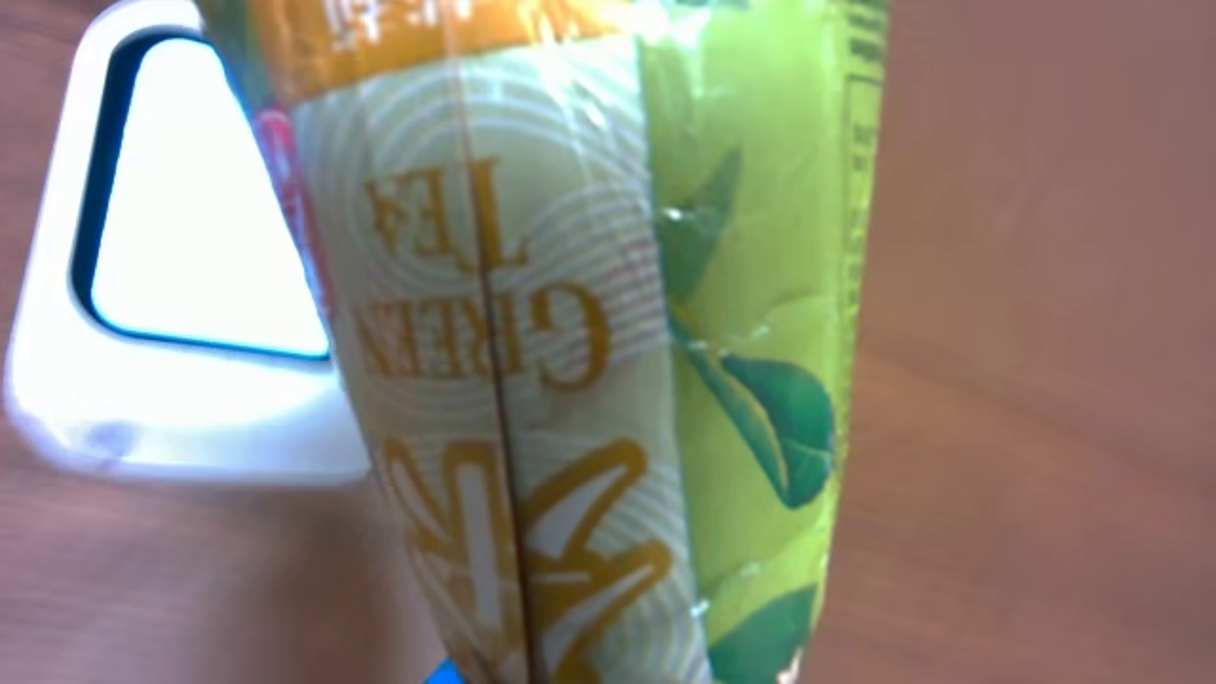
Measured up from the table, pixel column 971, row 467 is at 0.0 centimeters.
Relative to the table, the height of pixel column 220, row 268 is 7.1 centimeters.
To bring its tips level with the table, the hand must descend 15.1 centimeters.
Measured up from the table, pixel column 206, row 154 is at 7.9 centimeters.
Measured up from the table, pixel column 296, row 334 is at 6.7 centimeters.
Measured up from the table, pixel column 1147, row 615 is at 0.0 centimeters.
